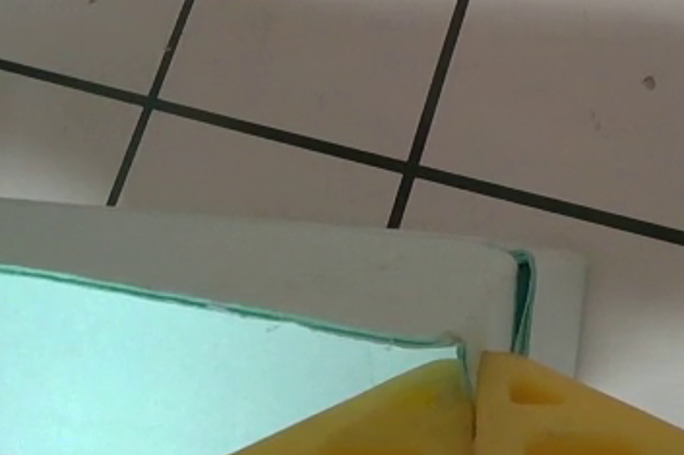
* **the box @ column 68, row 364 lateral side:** Left.
